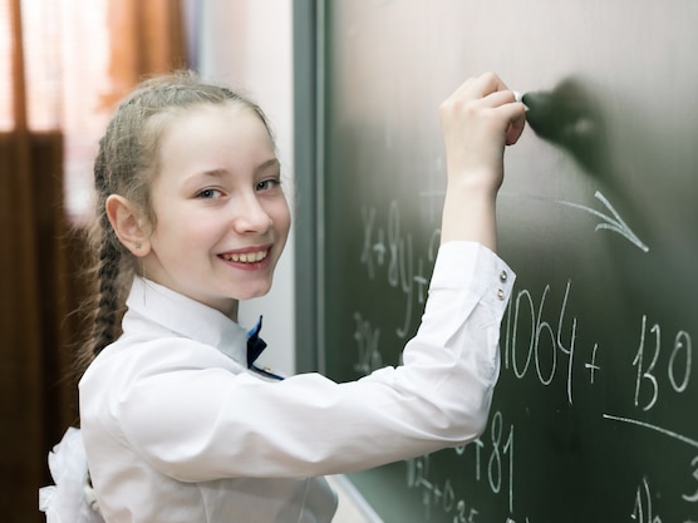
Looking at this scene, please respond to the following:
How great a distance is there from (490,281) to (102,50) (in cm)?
229

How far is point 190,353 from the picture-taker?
0.99 meters

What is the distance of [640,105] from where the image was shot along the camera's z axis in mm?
879

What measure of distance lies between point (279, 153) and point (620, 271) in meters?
1.24

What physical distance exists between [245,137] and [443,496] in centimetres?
66

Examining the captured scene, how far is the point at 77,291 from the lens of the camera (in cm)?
295

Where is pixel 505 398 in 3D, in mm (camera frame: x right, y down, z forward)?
(201, 176, 1213)

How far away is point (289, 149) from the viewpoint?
6.81 ft

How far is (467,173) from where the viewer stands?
3.10 feet

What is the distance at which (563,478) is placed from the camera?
1.06 metres

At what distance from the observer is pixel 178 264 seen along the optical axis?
110cm

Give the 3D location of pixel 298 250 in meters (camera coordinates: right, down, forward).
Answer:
(-0.11, -0.02, 2.05)

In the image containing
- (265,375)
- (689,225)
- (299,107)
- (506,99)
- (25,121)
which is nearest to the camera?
(689,225)

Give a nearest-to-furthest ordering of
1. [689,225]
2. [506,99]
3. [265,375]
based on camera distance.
[689,225] → [506,99] → [265,375]

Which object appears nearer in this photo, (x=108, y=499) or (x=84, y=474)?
(x=108, y=499)

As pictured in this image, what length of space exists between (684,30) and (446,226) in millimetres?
283

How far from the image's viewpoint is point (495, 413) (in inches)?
48.9

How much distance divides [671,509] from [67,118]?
243cm

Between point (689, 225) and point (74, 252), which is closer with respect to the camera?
point (689, 225)

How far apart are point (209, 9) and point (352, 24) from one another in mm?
1328

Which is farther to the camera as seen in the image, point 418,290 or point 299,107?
point 299,107

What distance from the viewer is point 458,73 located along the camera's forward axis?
1.28 meters

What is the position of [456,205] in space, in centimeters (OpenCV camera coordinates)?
(11, -6, 93)
